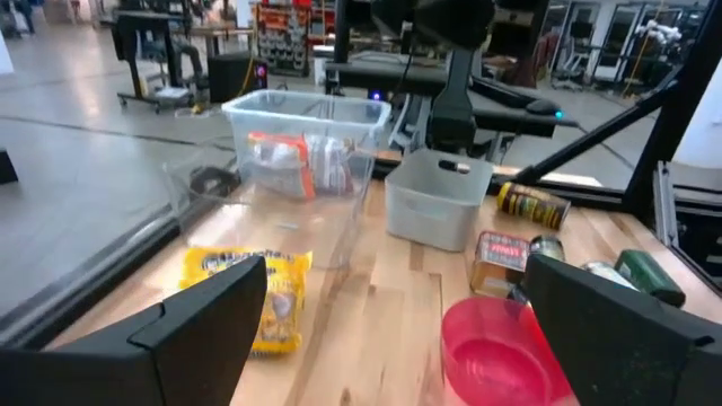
**What's the camera's distance to point (x=184, y=387) (m)? Format: JSON**
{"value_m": 0.07}

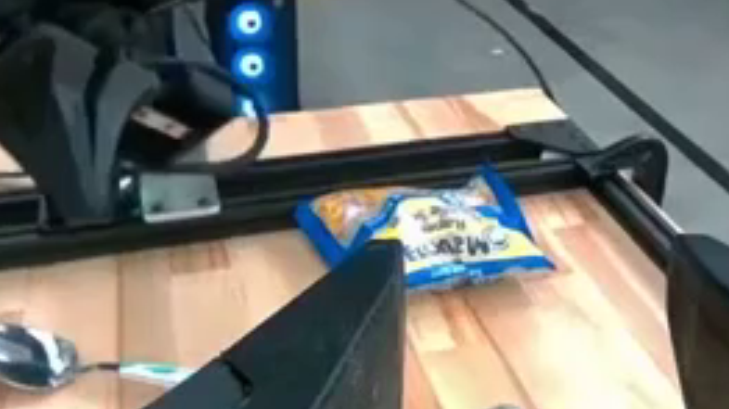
**What's the camera's distance to point (x=685, y=48) (m)? Format: JSON**
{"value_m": 3.14}

